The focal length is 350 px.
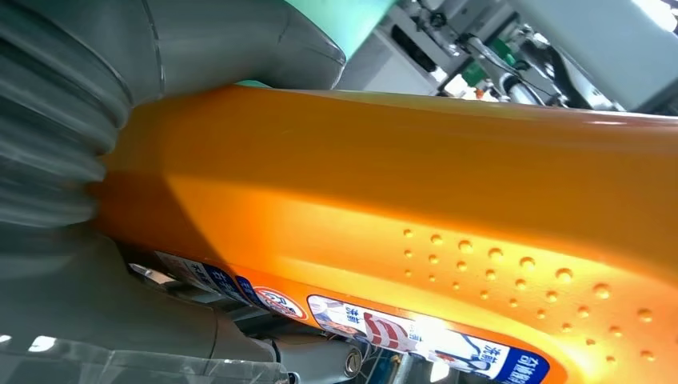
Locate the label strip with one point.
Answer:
[416, 331]

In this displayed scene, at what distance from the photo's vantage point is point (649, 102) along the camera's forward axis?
3.425 feet
